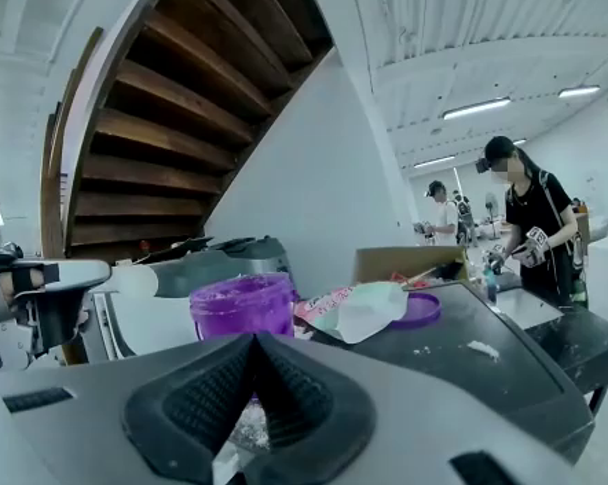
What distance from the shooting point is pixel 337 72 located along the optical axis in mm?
1414

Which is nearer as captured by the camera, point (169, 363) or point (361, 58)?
point (169, 363)

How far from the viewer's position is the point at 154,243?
1544mm

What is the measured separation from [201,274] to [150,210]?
1.170 metres

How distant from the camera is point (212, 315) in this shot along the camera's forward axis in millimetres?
248

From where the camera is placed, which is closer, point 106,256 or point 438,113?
point 106,256

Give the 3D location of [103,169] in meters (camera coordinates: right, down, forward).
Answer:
(-1.138, -0.422, 0.810)

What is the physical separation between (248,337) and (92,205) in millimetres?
1556

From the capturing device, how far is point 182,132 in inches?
45.42

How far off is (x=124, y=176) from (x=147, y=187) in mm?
247

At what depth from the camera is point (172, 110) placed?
36.23 inches

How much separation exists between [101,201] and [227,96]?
1138mm

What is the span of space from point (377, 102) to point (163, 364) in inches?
121.67

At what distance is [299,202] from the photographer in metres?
1.625

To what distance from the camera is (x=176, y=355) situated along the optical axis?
0.222ft

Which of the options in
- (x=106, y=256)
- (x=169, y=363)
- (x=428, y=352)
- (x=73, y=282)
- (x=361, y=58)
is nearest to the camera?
(x=169, y=363)

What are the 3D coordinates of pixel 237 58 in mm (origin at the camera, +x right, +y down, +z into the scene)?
(-376, -1188, 1001)

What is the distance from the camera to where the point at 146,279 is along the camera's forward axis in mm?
206

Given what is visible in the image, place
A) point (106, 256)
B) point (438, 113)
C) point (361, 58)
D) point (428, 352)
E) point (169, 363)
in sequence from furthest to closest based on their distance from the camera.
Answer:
point (438, 113) → point (361, 58) → point (106, 256) → point (428, 352) → point (169, 363)

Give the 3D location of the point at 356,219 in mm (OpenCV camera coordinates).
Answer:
(391, -169, 1531)

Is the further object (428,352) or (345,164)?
(345,164)

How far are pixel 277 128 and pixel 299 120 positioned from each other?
198mm

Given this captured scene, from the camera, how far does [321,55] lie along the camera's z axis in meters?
1.366
